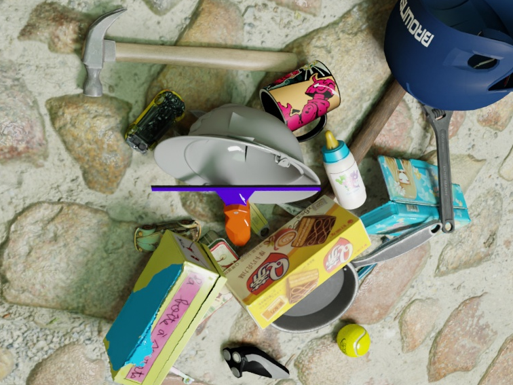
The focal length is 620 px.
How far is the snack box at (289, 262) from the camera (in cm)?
102.0
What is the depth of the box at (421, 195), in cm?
114.8
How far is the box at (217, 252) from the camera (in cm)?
105.8
